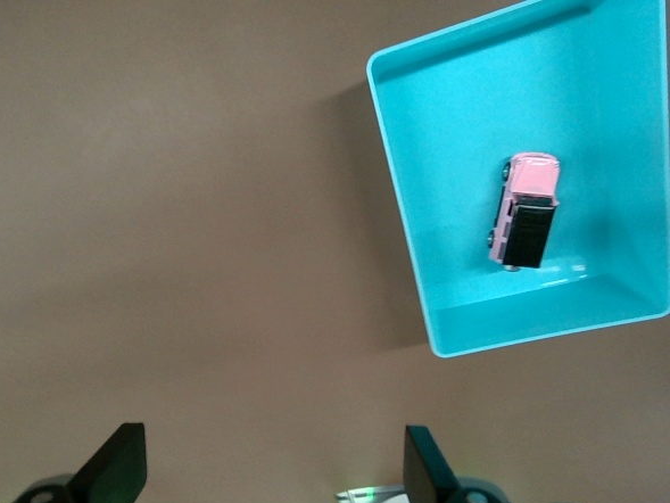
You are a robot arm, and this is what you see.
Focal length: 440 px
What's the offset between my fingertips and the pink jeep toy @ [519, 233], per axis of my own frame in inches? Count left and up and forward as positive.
[-9.0, +2.7, +11.5]
